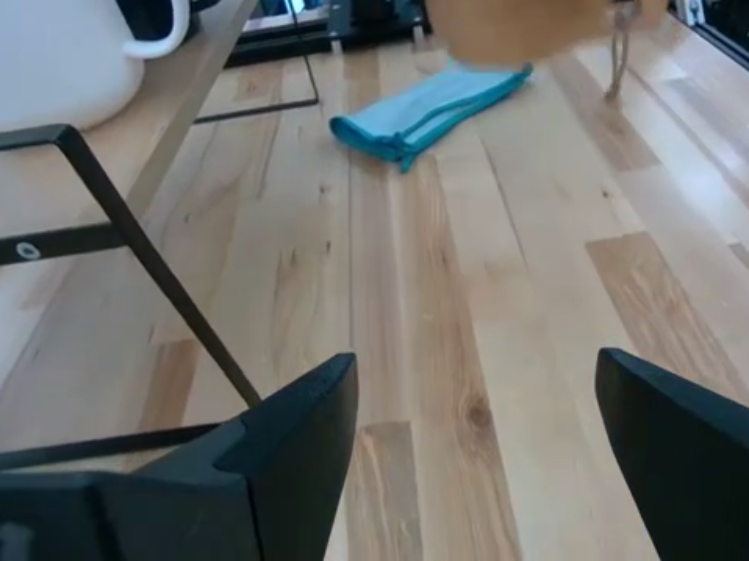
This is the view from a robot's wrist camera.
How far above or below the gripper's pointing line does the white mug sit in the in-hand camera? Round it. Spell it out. Up seven centimetres.
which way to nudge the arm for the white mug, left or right Left.
